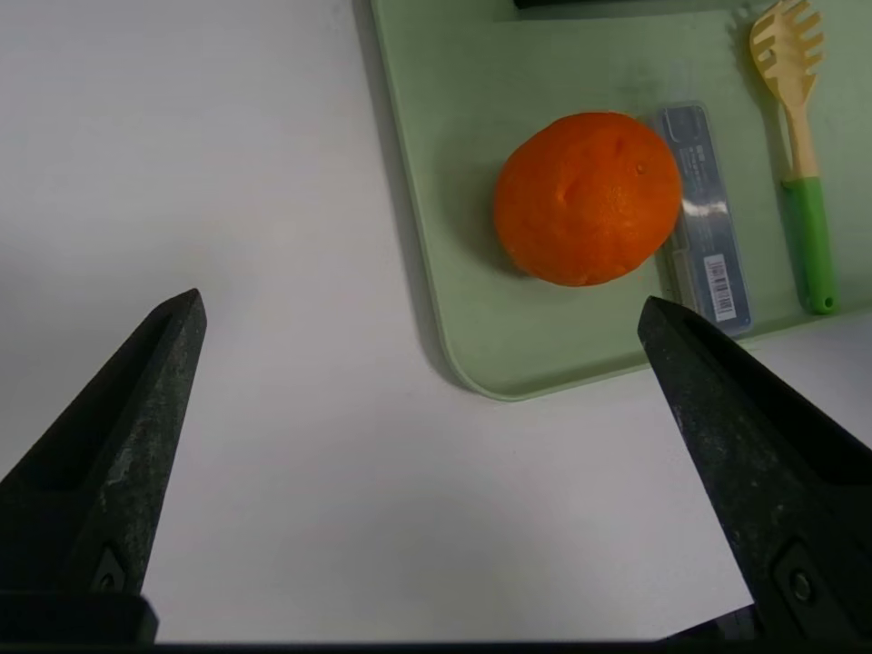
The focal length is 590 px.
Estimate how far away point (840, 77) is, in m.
0.347
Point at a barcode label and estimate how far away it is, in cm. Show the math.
Location: (717, 264)
Edge pixels: (713, 255), (726, 320)
Size in pixels = √((726 - 713)² + (320 - 255)²) = 66 px
True size ≈ 3.4 cm
Distance from the camera = focal length × true size / size in pixels = 590 × 3.4 / 66 = 30.4 cm
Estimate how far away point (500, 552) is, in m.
0.283
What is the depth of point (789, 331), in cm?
31.7
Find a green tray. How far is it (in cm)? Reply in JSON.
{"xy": [495, 69], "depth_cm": 29.5}
